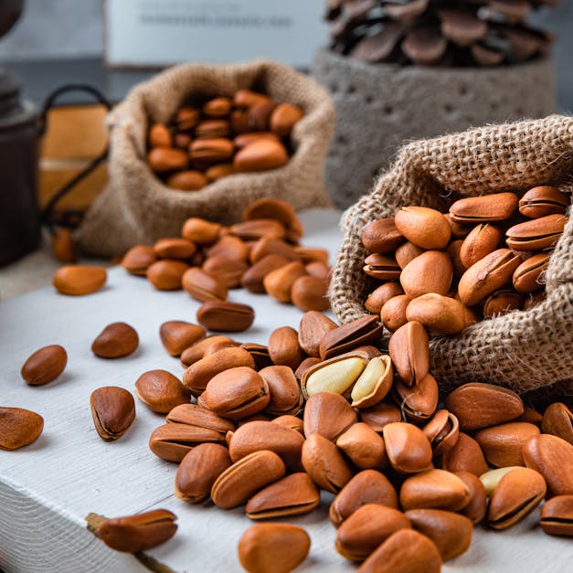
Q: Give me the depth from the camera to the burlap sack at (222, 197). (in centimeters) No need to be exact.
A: 55
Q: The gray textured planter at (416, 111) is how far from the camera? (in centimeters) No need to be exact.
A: 60
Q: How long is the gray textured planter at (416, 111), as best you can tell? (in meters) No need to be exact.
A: 0.08
